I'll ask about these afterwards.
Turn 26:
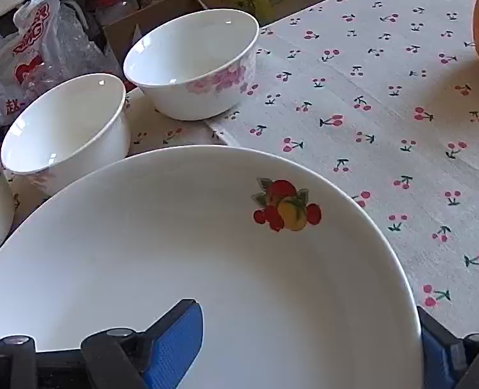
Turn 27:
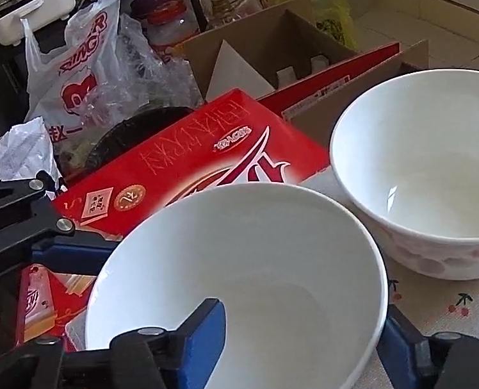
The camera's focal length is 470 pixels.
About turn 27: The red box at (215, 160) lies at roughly 53.0 centimetres from the camera.
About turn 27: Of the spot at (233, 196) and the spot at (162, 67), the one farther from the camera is the spot at (162, 67).
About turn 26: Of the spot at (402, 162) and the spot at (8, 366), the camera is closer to the spot at (8, 366).
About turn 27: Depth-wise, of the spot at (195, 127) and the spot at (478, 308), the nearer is the spot at (478, 308).
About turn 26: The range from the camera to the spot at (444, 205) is 27.0 centimetres.
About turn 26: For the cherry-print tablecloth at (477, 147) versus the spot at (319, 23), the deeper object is the spot at (319, 23).
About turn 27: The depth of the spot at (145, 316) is 17.4 centimetres.
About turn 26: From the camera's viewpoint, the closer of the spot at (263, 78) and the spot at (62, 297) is the spot at (62, 297).
